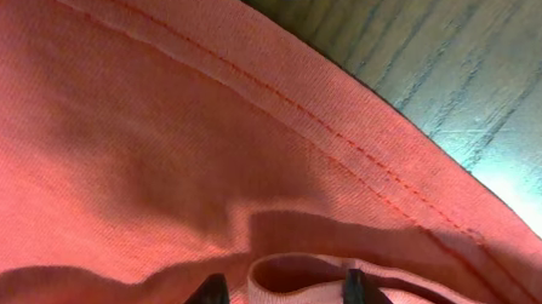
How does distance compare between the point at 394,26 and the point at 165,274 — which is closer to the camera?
the point at 394,26

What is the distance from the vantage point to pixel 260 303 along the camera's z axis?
0.338 feet

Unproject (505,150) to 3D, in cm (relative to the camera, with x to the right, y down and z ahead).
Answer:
(5.7, 0.0, 9.4)

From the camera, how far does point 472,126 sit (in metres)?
0.093

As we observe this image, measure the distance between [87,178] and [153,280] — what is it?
0.113ft

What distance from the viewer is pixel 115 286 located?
116 millimetres

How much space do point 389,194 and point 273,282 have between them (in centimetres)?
3.8

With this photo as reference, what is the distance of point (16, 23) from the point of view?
0.301 ft

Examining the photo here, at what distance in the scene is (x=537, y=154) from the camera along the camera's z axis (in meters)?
0.094

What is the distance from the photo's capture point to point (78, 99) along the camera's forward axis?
0.098 m

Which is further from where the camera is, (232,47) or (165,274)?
(165,274)

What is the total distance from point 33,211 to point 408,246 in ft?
0.342

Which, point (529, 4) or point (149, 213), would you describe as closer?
point (529, 4)

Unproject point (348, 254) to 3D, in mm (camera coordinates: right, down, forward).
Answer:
(21, 27, 103)

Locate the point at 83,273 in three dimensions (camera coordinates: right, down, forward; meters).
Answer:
(-0.056, 0.036, 0.118)

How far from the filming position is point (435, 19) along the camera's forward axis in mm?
85

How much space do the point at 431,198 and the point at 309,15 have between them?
54 millimetres

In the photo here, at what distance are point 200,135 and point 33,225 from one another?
0.059m

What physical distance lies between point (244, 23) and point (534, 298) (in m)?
0.103

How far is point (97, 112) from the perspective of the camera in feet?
0.324

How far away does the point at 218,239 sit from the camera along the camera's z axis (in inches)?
4.27
